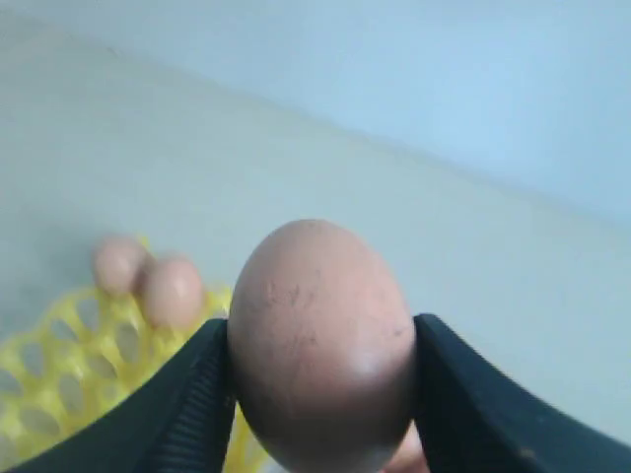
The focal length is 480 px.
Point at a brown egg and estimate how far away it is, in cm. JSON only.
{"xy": [320, 327], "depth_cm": 9.7}
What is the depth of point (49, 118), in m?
0.615
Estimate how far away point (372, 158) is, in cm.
54.9
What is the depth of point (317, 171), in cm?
53.2
